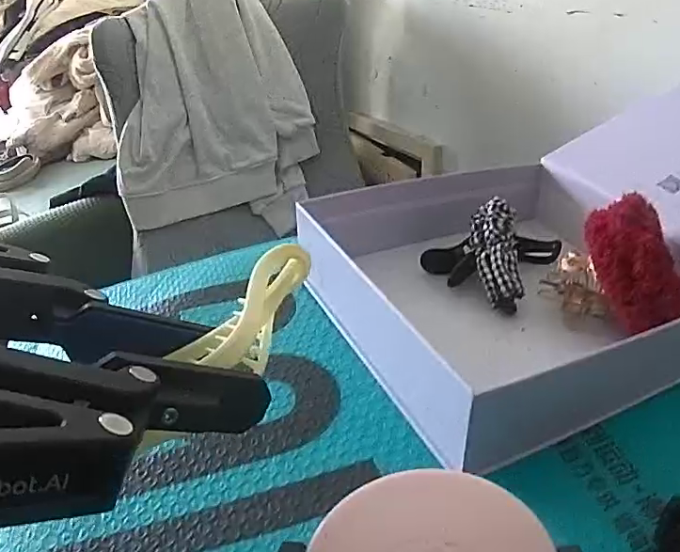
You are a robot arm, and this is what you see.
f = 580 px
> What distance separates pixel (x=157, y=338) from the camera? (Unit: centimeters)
17.0cm
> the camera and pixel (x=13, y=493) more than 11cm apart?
no
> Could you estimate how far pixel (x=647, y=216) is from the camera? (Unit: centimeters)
32.8cm
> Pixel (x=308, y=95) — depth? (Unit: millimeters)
1021mm
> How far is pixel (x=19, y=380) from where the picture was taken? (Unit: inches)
4.0in
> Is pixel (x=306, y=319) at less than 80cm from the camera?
yes
